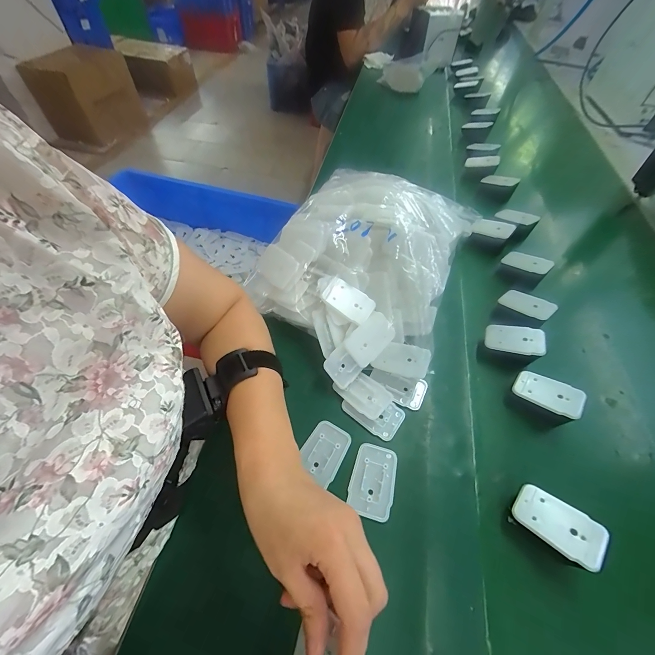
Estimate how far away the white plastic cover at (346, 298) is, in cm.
39.5
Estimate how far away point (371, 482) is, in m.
0.320
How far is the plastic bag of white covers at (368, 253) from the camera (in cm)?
44.6
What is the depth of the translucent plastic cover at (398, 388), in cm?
37.9
